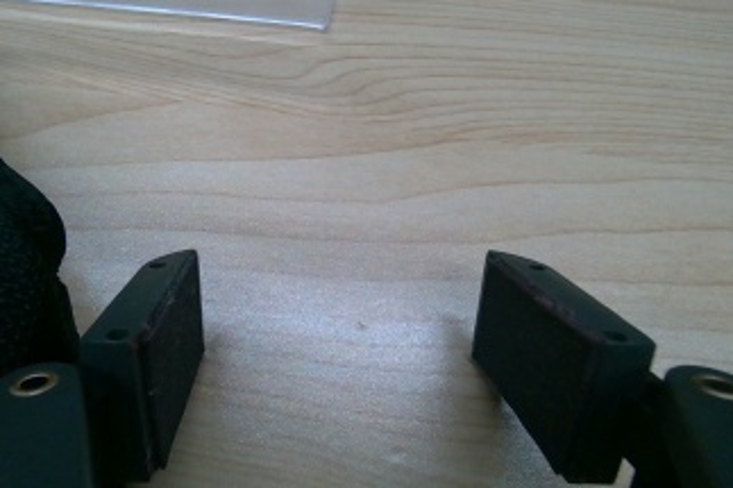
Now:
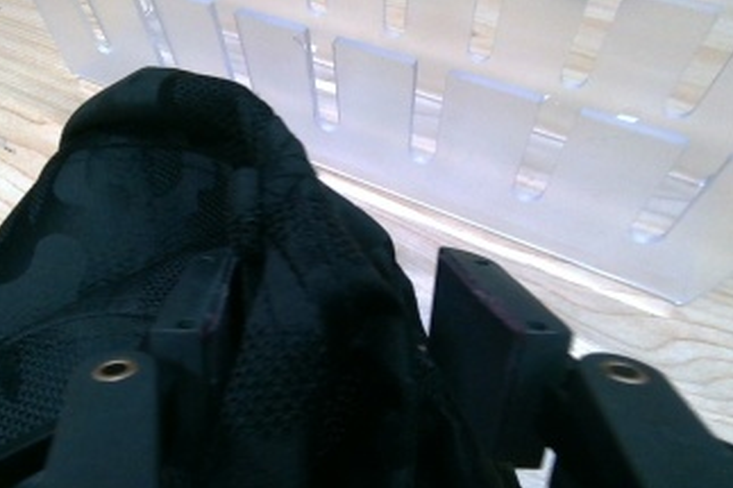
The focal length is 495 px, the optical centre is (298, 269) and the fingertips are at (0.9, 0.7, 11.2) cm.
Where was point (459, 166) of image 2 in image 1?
out of view
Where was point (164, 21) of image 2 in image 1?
out of view
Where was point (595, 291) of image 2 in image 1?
[239, 39]
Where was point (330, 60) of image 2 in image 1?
out of view
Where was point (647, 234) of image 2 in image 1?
out of view
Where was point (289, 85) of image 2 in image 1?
out of view
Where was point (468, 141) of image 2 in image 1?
out of view
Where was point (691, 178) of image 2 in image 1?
out of view
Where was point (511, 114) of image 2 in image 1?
out of view
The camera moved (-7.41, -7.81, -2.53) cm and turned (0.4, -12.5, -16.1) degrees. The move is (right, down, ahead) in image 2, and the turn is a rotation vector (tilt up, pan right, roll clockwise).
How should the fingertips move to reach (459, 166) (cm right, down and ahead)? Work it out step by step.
In image 1: out of view, so can't triangulate
Depth by eye ≈ 17.4 cm
Right of the camera = (x − centre x) × depth / focal length = (459 − 298) × 17.4 / 495 = 5.7 cm
Down from the camera = (y − centre y) × depth / focal length = (166 − 269) × 17.4 / 495 = -3.6 cm
From the fingertips = (right, down, depth) − fingertips = (5.7, -3.6, 17.4) − (0.9, 0.7, 11.2) = (4.8, -4.3, 6.2) cm
Between the fingers? no
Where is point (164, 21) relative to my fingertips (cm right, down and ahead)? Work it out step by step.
In image 1: out of view, so can't triangulate
Depth by eye ≈ 19.2 cm
Right of the camera = (x − centre x) × depth / focal length = (164 − 298) × 19.2 / 495 = -5.2 cm
Down from the camera = (y − centre y) × depth / focal length = (21 − 269) × 19.2 / 495 = -9.6 cm
From the fingertips = (right, down, depth) − fingertips = (-5.2, -9.6, 19.2) − (0.9, 0.7, 11.2) = (-6.1, -10.3, 8.0) cm
Between the fingers? no
